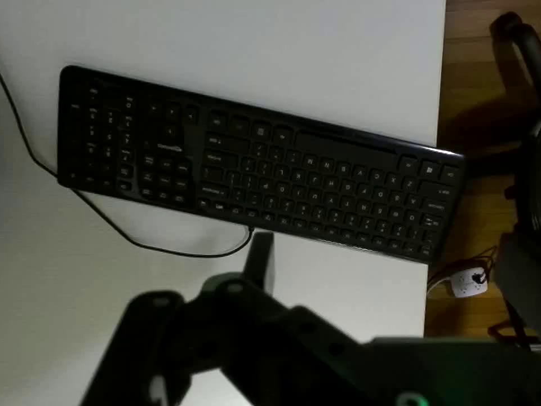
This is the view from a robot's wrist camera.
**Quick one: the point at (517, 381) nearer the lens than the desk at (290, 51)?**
yes

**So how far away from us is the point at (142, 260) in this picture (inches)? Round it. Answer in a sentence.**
The point at (142, 260) is at a depth of 22 inches.

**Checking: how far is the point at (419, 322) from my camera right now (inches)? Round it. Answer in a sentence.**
The z-distance from the camera to the point at (419, 322) is 21 inches.

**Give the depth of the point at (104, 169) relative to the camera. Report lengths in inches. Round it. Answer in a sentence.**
In camera coordinates, the point at (104, 169) has a depth of 19 inches.

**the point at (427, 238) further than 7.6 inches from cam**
yes

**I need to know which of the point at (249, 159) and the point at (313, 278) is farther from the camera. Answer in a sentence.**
In terms of distance to the camera, between the point at (249, 159) and the point at (313, 278) the larger belongs to the point at (313, 278).

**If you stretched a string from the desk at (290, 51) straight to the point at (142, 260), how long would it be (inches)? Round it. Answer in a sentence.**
The distance from the desk at (290, 51) to the point at (142, 260) is 13 inches.

